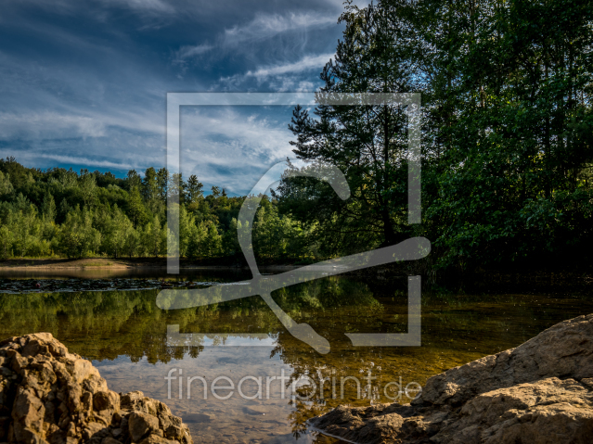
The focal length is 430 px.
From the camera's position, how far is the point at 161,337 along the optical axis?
28.4ft

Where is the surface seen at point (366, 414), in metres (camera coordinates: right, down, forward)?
(0.67, 1.88, 4.09)

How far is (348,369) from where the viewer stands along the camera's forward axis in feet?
20.1

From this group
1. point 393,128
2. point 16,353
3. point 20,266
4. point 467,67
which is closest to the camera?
point 16,353

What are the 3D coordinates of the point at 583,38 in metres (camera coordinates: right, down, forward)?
(10.37, -6.59, 16.20)

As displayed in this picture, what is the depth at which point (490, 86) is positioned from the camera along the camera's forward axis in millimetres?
17330

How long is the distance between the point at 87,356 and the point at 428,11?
779 inches

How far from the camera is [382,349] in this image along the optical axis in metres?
7.29

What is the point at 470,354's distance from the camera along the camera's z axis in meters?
6.63

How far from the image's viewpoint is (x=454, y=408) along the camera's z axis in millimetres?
3854

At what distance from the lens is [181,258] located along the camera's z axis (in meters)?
74.0

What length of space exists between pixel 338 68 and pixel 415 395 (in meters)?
23.8

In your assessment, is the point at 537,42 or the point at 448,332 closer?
the point at 448,332

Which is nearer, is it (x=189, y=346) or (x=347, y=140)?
(x=189, y=346)

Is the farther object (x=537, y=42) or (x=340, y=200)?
(x=340, y=200)

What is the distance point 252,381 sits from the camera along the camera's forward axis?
18.5ft

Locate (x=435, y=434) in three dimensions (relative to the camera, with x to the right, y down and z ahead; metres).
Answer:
(1.17, 1.80, 3.54)

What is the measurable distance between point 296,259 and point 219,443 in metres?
43.9

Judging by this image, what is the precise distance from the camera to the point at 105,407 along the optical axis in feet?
9.00

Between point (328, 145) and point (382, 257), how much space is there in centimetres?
733

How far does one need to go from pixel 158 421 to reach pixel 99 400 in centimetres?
40

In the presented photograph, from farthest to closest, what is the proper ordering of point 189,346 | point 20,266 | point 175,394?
1. point 20,266
2. point 189,346
3. point 175,394

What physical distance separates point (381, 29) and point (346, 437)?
944 inches
